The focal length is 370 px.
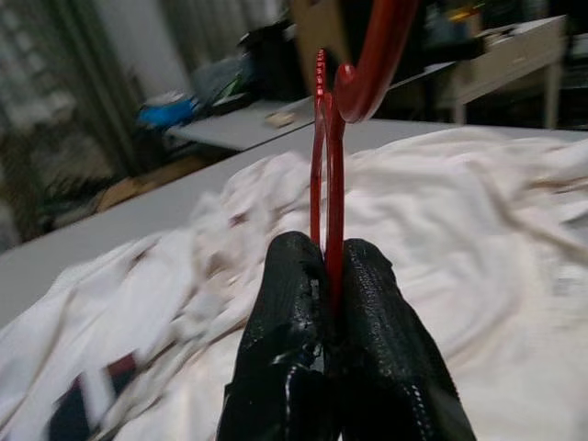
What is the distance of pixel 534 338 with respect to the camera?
20.8 cm

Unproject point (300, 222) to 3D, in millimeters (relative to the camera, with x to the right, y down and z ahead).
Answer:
(8, 3, 373)

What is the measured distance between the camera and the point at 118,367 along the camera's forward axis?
242mm

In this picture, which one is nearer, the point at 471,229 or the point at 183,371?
the point at 183,371

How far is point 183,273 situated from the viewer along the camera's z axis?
0.309 metres

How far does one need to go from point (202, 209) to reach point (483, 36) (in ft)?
2.949

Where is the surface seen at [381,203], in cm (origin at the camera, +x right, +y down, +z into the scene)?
(8.6, -1.6, 36.0)

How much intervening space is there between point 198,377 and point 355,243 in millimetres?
188

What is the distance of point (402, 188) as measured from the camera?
1.160ft

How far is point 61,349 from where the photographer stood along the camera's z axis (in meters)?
0.268

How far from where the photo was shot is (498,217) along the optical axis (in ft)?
0.956

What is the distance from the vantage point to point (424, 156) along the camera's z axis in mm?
379

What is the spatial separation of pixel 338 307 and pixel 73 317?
29.5 centimetres

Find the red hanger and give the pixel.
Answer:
(336, 175)

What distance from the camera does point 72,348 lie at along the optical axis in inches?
10.47

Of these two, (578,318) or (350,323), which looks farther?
(578,318)

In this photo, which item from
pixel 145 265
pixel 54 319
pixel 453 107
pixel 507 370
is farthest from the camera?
pixel 453 107

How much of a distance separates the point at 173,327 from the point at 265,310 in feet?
0.731
